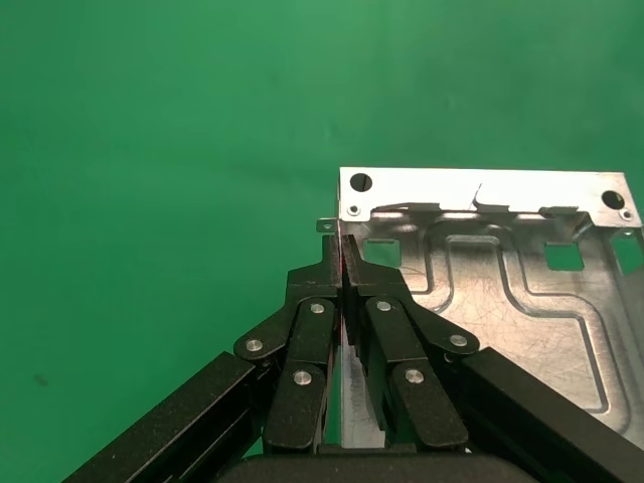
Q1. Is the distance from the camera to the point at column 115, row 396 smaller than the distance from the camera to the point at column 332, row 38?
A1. yes

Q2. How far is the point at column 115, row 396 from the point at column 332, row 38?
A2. 246 mm

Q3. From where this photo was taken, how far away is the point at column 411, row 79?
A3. 287 mm

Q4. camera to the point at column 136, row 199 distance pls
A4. 239 mm

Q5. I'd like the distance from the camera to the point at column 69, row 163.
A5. 238 mm

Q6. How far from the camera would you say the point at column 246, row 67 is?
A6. 270 mm

